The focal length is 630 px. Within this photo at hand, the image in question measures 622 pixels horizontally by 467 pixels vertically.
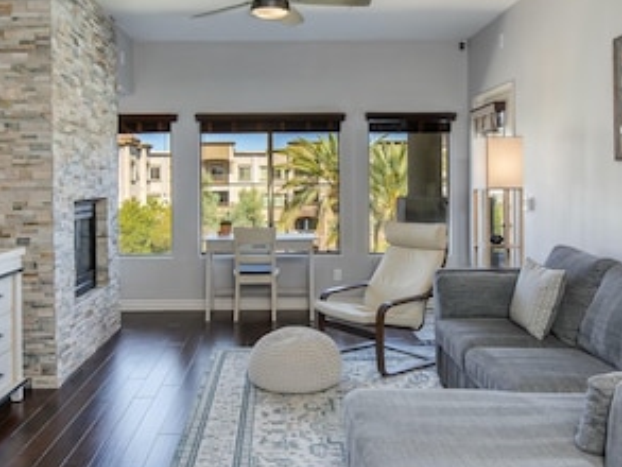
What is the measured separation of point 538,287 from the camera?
370cm

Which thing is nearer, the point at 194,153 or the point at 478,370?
the point at 478,370

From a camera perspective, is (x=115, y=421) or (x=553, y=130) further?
(x=553, y=130)

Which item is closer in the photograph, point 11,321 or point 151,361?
point 11,321

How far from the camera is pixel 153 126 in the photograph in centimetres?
643

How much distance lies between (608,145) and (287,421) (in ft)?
8.10

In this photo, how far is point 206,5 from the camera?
502 cm

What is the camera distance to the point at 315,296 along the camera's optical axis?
21.3 ft

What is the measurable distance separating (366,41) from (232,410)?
421 cm

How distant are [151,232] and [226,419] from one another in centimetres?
341

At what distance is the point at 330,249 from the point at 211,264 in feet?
4.21

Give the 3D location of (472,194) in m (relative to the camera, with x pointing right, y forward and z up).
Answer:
(1.61, 6.45, 0.41)

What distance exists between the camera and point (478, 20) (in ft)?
18.7

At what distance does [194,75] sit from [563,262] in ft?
13.4

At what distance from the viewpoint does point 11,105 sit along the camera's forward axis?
395 centimetres

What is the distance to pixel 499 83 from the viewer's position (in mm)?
5596

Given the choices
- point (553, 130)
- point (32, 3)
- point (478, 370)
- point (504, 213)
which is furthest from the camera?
point (504, 213)

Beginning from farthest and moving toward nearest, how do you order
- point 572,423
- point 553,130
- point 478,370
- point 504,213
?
point 504,213 → point 553,130 → point 478,370 → point 572,423

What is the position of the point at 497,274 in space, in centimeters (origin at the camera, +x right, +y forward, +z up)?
(120, 419, -26)

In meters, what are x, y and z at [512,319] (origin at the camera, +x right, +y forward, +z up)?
(1.23, 3.98, -0.52)

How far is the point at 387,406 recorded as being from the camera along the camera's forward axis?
2400 mm

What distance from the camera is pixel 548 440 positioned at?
2.14m

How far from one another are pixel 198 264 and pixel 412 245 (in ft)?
8.15
